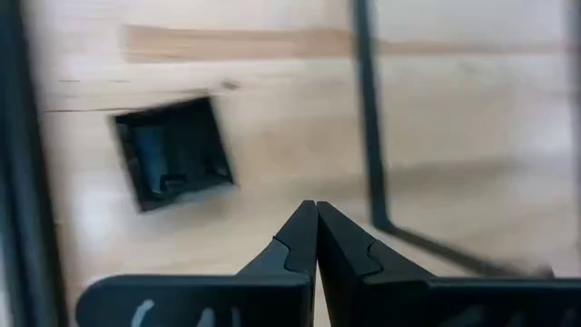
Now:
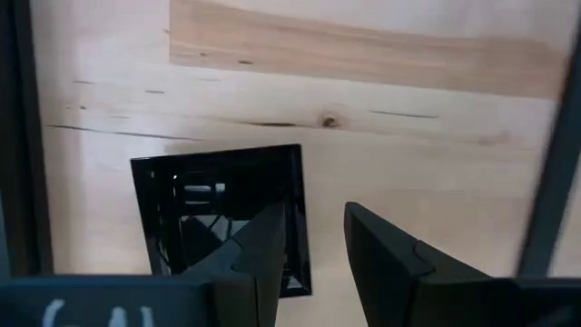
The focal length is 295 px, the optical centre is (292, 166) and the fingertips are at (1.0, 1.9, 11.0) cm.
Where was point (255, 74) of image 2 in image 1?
[179, 64]
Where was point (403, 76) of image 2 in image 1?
[268, 55]
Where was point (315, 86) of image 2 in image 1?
[217, 66]
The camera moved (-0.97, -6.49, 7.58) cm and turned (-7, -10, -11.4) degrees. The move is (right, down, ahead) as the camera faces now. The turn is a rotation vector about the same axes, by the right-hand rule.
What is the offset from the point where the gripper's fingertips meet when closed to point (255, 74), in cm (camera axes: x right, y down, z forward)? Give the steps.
Match in image 1: (179, 64)
Lens distortion: small
Corrected for the turn = (179, 64) rotated by (7, 10, 11.4) degrees = (256, 12)
Disparity in y = 12 - 74 = -62 px
Pixels from centre = 12 - 166 = -154 px
Depth = (focal length · move down - pixels from centre · move ahead) / disparity = (295 · (-6.49) - (-154) · 7.58) / (-62) = (-1914.55 - (-1167.32)) / (-62) = -747.23 / (-62) = 12.1 cm
Right of the camera = (x - centre x) · depth / focal length = (255 - 292) · 12.1 / 295 = -1.5 cm
Down from the camera = (y - centre y) · depth / focal length = (74 - 166) · 12.1 / 295 = -3.8 cm
Offset = (right, down, depth) - fingertips = (-1.5, -3.8, 12.1) - (1.0, 1.9, 11.0) = (-2.5, -5.7, 1.1) cm
Between the fingers? no
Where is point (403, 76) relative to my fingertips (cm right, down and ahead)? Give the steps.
Match in image 1: (268, 55)
Lens distortion: small
Corrected for the turn = (268, 55) rotated by (7, 10, 11.4) degrees = (347, 13)
Disparity in y = 13 - 76 = -63 px
Pixels from centre = 13 - 166 = -153 px
Depth = (focal length · move down - pixels from centre · move ahead) / disparity = (295 · (-6.49) - (-153) · 7.58) / (-63) = (-1914.55 - (-1159.74)) / (-63) = -754.81 / (-63) = 12.0 cm
Right of the camera = (x - centre x) · depth / focal length = (403 - 292) · 12.0 / 295 = 4.5 cm
Down from the camera = (y - centre y) · depth / focal length = (76 - 166) · 12.0 / 295 = -3.7 cm
Offset = (right, down, depth) - fingertips = (4.5, -3.7, 12.0) - (1.0, 1.9, 11.0) = (3.5, -5.6, 1.0) cm
Between the fingers? no
